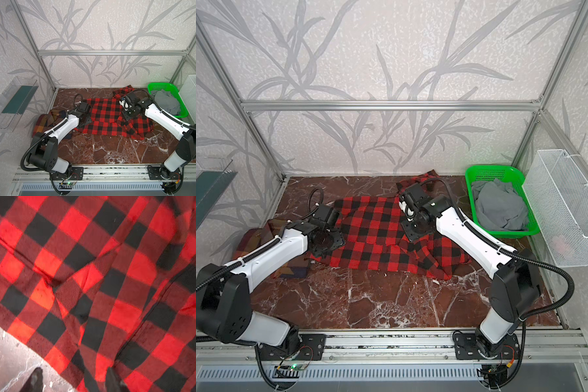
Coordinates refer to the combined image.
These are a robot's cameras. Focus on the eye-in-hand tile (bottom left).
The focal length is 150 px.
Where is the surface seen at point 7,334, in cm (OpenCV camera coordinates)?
(-16.2, 6.8, 23.7)

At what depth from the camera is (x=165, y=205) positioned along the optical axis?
241 mm

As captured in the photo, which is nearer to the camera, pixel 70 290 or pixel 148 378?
pixel 70 290

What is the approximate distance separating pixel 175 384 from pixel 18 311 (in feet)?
0.900

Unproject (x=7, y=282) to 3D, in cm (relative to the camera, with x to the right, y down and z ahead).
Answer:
(-15.2, -1.8, 22.1)

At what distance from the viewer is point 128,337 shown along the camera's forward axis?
0.829 ft

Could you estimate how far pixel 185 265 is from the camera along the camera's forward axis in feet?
0.844

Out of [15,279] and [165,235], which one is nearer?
[15,279]

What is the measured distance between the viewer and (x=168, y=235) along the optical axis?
0.246 metres

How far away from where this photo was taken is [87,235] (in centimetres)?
23.9

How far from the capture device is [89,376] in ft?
0.722

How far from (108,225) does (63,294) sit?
0.414ft

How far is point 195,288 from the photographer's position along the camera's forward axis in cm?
26.3

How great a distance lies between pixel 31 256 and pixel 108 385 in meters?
0.209

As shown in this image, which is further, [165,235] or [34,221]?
[165,235]

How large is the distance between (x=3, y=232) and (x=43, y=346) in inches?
7.46

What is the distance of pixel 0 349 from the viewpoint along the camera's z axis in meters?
0.237

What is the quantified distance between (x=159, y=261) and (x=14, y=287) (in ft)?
0.777

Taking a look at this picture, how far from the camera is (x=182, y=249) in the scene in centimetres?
25.1

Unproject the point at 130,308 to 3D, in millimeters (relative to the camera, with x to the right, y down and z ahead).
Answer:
(47, 21, 239)

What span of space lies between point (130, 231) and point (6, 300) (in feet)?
0.745
